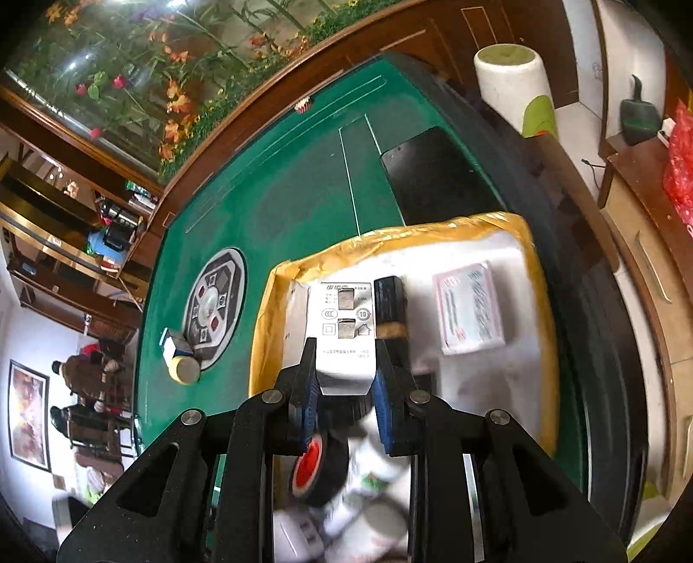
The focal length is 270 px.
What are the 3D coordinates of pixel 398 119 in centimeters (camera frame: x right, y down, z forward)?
(6.7, -20.1, 27.8)

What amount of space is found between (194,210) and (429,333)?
650 millimetres

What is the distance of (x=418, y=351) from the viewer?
0.160 m

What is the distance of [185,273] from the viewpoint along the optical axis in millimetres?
468

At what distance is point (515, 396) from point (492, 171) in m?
0.169

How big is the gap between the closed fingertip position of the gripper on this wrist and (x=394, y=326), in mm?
46

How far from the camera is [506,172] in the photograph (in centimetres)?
17.2

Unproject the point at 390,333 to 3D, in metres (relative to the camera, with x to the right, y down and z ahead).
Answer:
(0.029, 0.030, 0.163)

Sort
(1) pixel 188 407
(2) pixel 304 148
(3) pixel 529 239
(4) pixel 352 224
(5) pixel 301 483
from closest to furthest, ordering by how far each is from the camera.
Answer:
(3) pixel 529 239
(5) pixel 301 483
(4) pixel 352 224
(1) pixel 188 407
(2) pixel 304 148

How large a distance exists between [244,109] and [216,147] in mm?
249

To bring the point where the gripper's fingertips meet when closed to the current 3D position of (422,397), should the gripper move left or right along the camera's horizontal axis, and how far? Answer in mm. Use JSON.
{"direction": "right", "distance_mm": 22}

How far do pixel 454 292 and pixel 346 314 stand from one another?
61mm

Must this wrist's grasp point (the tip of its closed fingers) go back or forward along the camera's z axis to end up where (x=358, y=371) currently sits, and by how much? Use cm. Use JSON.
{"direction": "back", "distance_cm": 3.0}

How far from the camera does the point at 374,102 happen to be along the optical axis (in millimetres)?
322

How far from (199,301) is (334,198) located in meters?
0.271

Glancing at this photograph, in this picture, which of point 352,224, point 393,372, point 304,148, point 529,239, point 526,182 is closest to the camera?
point 393,372

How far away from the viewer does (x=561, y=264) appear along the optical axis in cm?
13.1

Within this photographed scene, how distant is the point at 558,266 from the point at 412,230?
10.2 cm

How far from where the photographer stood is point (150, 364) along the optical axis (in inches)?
17.74

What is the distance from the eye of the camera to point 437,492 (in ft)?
0.132

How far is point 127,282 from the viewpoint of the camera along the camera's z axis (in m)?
1.684

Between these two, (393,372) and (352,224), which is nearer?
(393,372)

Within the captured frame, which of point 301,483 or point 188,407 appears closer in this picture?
point 301,483

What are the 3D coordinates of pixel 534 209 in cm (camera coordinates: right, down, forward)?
(13.7, -5.4, 15.2)

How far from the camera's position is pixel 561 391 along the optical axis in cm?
10.8

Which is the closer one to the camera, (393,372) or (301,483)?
(393,372)

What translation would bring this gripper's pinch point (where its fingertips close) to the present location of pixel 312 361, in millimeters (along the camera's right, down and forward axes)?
(-13, -8, -33)
